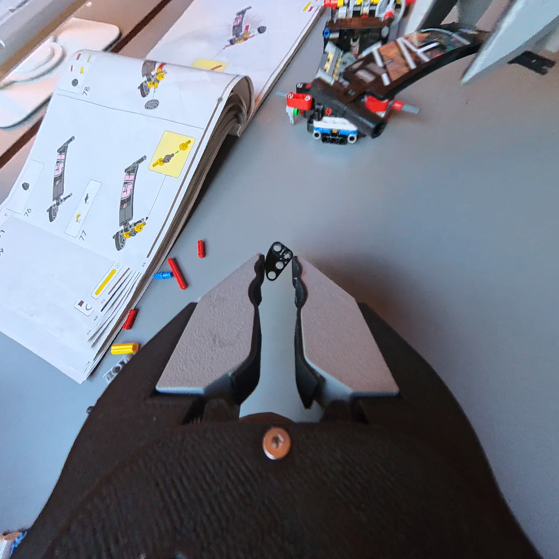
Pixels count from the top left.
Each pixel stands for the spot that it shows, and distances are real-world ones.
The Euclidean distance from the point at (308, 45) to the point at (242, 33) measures 9.2cm.
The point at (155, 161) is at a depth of 20.4cm.
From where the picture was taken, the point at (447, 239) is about 17.2cm away.
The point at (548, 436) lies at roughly 12.5cm from the camera.
